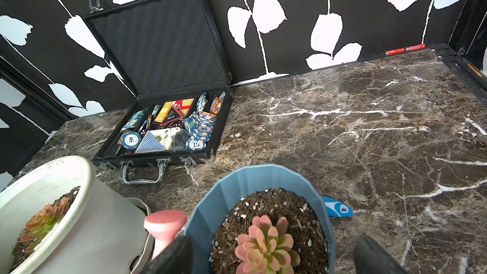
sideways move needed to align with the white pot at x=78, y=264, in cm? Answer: 22.7 centimetres to the left
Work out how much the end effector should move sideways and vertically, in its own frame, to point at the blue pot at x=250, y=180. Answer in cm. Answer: 2.4 centimetres to the left, 6.2 centimetres down
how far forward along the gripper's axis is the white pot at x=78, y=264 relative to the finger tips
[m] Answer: ~0.079 metres
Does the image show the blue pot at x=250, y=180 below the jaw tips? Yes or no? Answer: no
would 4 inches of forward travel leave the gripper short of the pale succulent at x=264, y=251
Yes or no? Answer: no
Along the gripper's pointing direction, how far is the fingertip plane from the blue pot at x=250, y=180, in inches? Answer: ~4.7 inches
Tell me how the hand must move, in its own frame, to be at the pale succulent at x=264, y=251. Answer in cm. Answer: 0.6 centimetres to the left, 8.4 centimetres down, 5.3 centimetres forward
